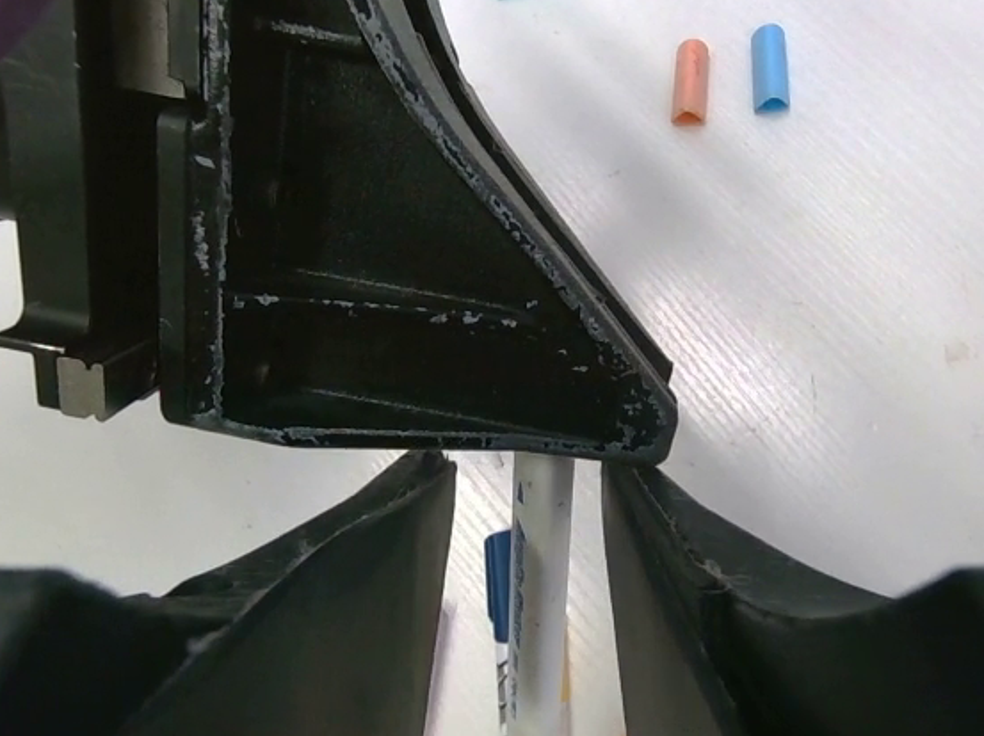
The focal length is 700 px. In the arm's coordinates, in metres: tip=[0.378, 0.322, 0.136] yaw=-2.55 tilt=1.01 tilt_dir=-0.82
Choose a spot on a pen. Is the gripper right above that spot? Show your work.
Pen: at (545, 479)
Where the gripper would land: (607, 464)
Error right in the picture ~ 0.006 m, ignoring height (the point only appears left of the landing spot because of the viewpoint)
Error up in the picture ~ -0.003 m
Picture right, in the arm's axes = (cos(yaw), sin(yaw)) = (cos(-2.55), sin(-2.55)) = (-0.830, -0.558)
Picture up, in the arm's axes = (-sin(yaw), cos(yaw)) = (0.558, -0.830)
Move = error right * picture right + error up * picture up = 0.006 * (-0.830, -0.558) + (-0.003) * (0.558, -0.830) = (-0.007, -0.001) m
Goal = tip + move = (0.378, 0.322) + (-0.007, -0.001) = (0.371, 0.321) m
Distance to move = sqrt((-0.007)**2 + (-0.001)**2) = 0.007 m
Lined up (within 0.02 m)? 0.007 < 0.02, so yes
